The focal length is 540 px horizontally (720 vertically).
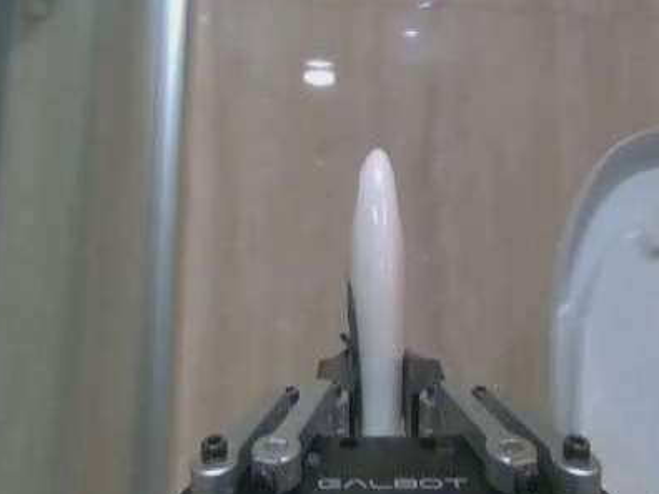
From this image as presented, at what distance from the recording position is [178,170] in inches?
29.62

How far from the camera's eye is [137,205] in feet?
2.31

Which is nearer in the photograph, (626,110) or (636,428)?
(636,428)

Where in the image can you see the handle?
[375,281]

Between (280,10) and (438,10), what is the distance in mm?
237

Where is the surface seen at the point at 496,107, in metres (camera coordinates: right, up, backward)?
(0.244, 0.154, -0.774)

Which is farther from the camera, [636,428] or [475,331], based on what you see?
[475,331]

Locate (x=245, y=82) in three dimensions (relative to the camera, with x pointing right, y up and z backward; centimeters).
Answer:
(-12.2, 17.8, -77.2)

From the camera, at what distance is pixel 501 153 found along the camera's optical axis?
2.507ft

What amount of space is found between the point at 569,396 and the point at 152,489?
49.6 centimetres

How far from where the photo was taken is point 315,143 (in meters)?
0.76

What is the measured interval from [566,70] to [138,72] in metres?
0.62

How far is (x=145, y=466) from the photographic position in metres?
0.68

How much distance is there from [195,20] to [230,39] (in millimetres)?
56

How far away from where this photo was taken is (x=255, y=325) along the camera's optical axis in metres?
0.72

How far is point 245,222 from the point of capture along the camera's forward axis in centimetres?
74.2

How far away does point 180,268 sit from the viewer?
0.73m
